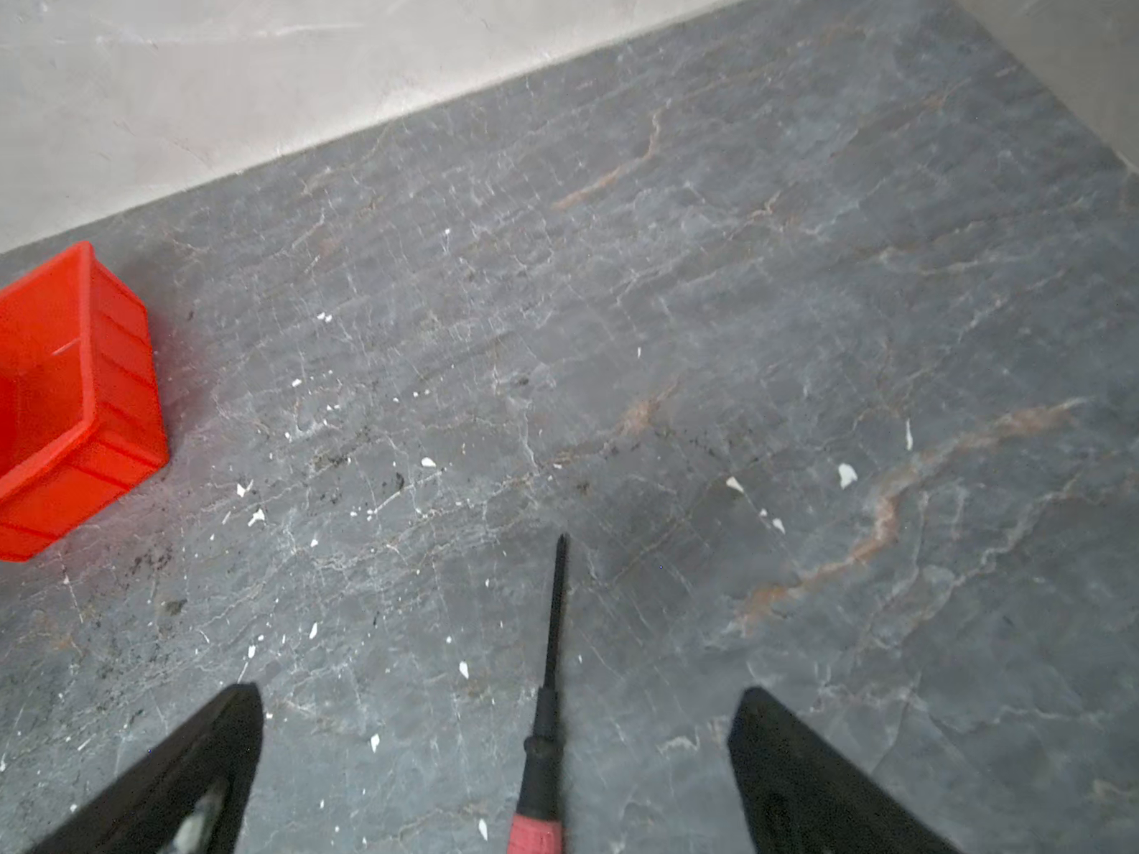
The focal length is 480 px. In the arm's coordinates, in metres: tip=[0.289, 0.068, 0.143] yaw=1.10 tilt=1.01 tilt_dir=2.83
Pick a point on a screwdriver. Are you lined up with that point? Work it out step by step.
Screwdriver: pixel (537, 830)
Spot straight below the gripper: (574, 713)
Error right in the image ≈ -0.016 m
Error up in the image ≈ -0.036 m
Image right, in the arm's axes = (cos(yaw), sin(yaw)) = (cos(1.10), sin(1.10)) = (0.454, 0.891)
Image up, in the arm's axes = (-sin(yaw), cos(yaw)) = (-0.891, 0.454)
Move = error right * image right + error up * image up = -0.016 * (0.454, 0.891) + (-0.036) * (-0.891, 0.454) = (0.025, -0.031) m
Target = tip + move = (0.289, 0.068) + (0.025, -0.031) = (0.314, 0.037) m
Length of the move = sqrt(0.025^2 + (-0.031)^2) = 0.040 m
Lined up (within 0.02 m)? 0.040 >= 0.02, so no
